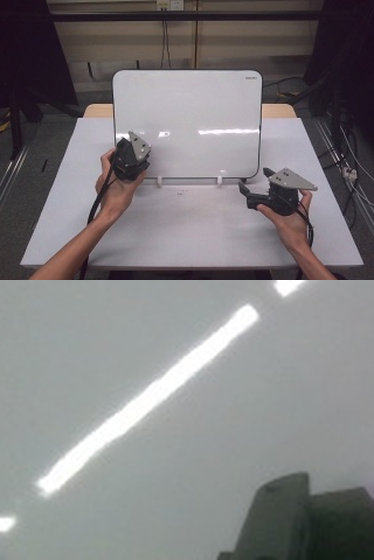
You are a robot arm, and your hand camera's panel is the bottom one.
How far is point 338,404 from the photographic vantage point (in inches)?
5.47

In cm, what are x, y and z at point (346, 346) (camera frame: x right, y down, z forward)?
(3.9, -1.9, 13.9)

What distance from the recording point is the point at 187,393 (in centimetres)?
14.6

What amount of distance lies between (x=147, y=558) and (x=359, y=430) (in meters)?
0.062

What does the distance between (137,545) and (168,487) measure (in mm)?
17

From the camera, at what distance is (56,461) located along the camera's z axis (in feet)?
0.498

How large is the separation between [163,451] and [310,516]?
2.37 inches

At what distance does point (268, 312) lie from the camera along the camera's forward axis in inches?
5.64

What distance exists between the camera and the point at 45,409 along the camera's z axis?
153 millimetres

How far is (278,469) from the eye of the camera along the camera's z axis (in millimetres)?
141

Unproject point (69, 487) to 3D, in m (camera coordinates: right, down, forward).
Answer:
(-0.028, 0.017, 0.151)

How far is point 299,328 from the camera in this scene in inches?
5.58

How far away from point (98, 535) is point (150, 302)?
0.059 meters

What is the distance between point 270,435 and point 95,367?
4.6 cm

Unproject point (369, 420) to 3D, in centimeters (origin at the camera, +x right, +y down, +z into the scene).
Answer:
(4.5, 0.0, 13.7)

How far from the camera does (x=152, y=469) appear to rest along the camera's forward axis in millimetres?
147

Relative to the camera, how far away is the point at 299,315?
0.465 ft
